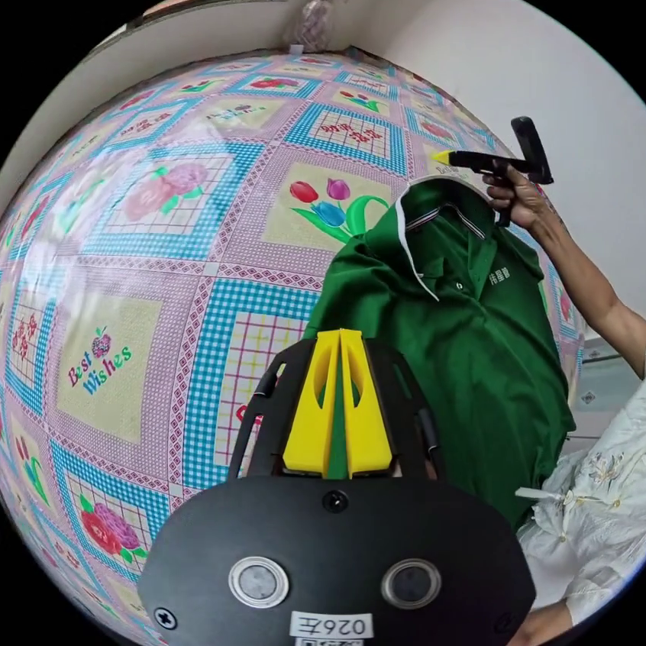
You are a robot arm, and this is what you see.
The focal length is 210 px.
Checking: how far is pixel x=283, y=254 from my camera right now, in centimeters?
28.7 centimeters, roughly.

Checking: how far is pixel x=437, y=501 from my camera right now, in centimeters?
Approximately 3.9 centimeters.

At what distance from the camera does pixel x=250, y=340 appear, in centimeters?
The depth is 25.3 centimeters.

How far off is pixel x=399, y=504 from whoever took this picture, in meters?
Roughly 0.041 meters from the viewpoint.

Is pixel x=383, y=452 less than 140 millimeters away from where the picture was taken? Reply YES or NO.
YES

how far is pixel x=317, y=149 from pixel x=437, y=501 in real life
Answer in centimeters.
Close to 51.2 centimeters.

